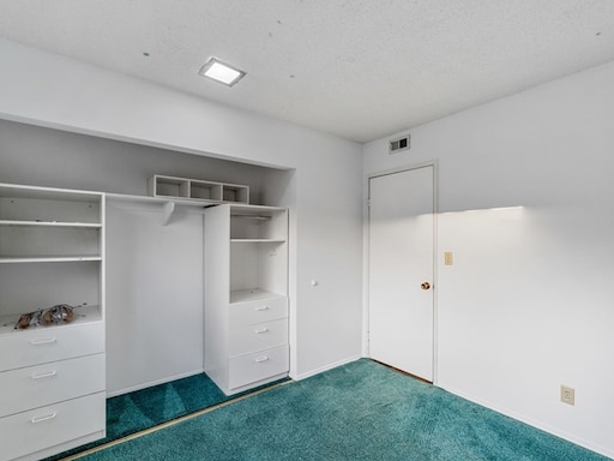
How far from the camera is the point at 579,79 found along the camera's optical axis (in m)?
2.09

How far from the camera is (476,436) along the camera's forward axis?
7.15ft

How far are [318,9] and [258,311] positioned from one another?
2.38m

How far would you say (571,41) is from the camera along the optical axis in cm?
178

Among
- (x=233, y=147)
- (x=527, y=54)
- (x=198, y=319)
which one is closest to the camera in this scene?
(x=527, y=54)

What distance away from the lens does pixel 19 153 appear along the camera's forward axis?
7.80 feet

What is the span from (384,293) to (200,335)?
198 cm

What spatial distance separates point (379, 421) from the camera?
7.81ft

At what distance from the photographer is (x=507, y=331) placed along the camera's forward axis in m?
2.42

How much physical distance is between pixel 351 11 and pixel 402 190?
76.2 inches

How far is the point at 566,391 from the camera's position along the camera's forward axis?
2.11 m

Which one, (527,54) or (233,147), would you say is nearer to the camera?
(527,54)

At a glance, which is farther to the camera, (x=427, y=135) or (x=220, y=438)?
(x=427, y=135)

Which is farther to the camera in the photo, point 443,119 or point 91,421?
point 443,119

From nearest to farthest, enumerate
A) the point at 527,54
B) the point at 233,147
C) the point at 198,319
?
the point at 527,54 < the point at 233,147 < the point at 198,319

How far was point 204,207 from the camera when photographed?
3.21 m

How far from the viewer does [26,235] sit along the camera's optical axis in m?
2.40

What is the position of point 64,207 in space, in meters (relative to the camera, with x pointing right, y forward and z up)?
(-1.92, 2.56, 0.18)

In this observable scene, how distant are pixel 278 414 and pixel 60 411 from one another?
4.77 feet

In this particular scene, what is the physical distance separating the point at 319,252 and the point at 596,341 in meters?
2.22

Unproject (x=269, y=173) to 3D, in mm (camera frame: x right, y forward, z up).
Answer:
(-421, 3574, 641)

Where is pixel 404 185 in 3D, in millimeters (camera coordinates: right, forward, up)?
(1003, 3204, 459)

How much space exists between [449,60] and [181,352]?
3327mm
